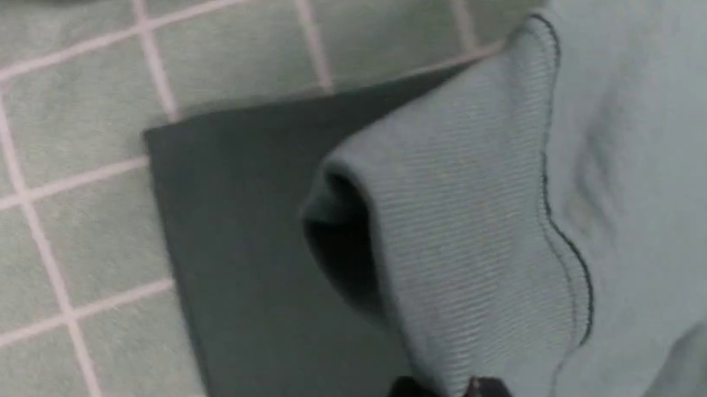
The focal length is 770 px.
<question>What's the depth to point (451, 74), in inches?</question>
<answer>Roughly 10 in.</answer>
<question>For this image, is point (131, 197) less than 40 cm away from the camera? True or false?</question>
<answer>True</answer>
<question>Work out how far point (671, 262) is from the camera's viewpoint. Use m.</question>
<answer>Depth: 0.23 m.</answer>
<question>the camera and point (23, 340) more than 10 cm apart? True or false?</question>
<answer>True</answer>
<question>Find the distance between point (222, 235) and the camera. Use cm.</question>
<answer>Somewhere near 24 cm.</answer>
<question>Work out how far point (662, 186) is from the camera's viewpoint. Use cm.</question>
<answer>The depth is 22 cm.</answer>
